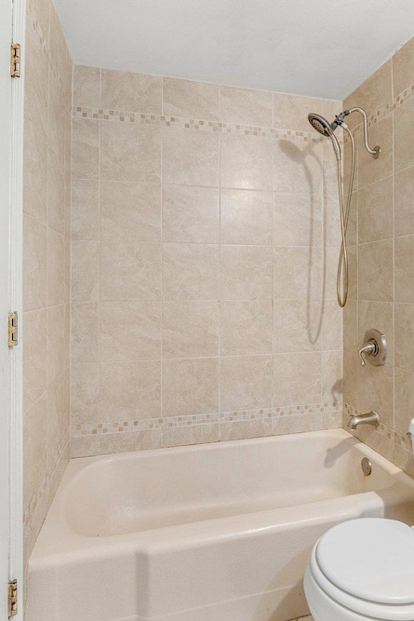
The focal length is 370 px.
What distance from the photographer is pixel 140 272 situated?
1.86 metres

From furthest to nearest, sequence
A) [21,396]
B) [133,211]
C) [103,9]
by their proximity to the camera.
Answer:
[133,211] > [103,9] > [21,396]

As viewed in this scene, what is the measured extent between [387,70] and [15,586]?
235 centimetres

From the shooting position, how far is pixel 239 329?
1.96m

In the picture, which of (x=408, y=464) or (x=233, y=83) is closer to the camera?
(x=408, y=464)

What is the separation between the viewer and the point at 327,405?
2.08 metres

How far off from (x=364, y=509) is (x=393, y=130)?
5.18 feet

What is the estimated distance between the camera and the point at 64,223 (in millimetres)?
1662

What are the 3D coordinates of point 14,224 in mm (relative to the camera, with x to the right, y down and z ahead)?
(-525, -242, 1055)

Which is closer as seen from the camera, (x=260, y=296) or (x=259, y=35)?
(x=259, y=35)

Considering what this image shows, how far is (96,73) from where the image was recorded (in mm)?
1761

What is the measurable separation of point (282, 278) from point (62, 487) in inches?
54.5

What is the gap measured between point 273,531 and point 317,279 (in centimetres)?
122

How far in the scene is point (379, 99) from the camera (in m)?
1.64

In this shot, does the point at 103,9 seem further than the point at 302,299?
No

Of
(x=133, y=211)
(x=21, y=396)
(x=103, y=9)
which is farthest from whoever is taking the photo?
(x=133, y=211)

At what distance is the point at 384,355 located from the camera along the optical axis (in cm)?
167

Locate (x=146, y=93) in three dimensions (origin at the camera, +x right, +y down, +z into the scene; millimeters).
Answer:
(-297, -1090, 1801)

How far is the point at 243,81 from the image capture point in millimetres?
1817

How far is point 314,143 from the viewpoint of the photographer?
6.41 feet

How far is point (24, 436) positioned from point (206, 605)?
834 mm

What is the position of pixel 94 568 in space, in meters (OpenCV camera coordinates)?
(-0.34, 0.80, 1.26)

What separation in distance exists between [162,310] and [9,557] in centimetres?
107
